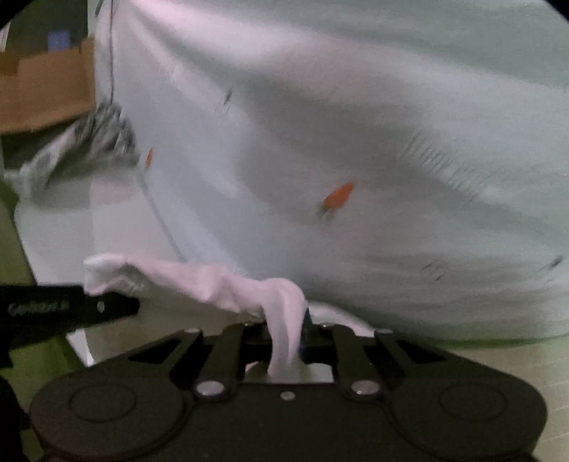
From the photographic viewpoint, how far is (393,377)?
0.212 feet

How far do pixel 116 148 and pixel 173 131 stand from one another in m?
0.210

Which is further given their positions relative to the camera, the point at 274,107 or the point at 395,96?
the point at 274,107

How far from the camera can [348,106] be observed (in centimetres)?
29.7

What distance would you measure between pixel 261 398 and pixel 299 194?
363 mm

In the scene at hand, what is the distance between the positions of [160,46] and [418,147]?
1.828ft

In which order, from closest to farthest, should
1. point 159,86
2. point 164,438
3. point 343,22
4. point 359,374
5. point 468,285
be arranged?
point 164,438, point 359,374, point 343,22, point 468,285, point 159,86

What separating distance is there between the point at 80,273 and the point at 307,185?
0.543 meters

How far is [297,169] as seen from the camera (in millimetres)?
380

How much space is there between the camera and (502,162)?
0.222 meters

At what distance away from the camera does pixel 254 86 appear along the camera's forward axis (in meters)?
0.352

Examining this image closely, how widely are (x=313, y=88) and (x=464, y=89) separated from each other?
19.6 centimetres

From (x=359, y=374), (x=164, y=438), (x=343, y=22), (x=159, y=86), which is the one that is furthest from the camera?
(x=159, y=86)

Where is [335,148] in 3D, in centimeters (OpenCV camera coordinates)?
(6.0, -13.2, 33.4)

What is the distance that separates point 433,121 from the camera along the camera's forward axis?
0.250 m

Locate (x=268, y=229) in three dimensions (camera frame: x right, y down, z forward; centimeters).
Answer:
(-3.9, -3.0, 46.3)

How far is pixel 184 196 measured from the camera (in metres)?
0.555

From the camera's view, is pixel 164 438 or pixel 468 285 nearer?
pixel 164 438

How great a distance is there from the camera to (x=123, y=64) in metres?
0.476

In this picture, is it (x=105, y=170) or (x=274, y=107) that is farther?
(x=105, y=170)

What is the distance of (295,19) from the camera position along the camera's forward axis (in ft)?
0.878

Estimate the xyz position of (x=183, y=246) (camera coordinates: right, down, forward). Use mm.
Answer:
(-274, 0, 640)

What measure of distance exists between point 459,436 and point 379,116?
326 mm
